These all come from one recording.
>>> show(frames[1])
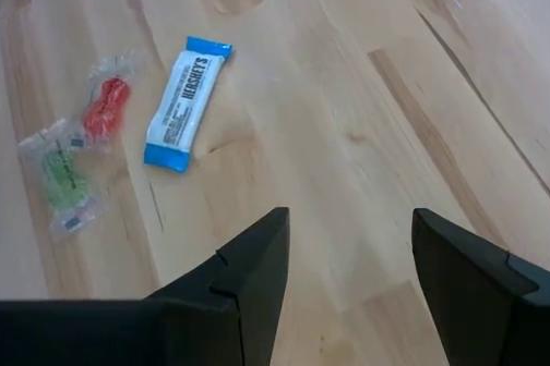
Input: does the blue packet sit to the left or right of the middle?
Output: left
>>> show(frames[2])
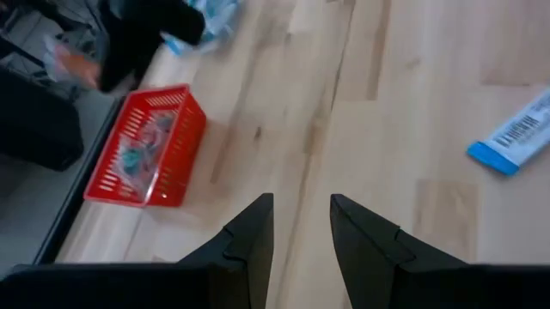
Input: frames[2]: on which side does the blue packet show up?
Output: right
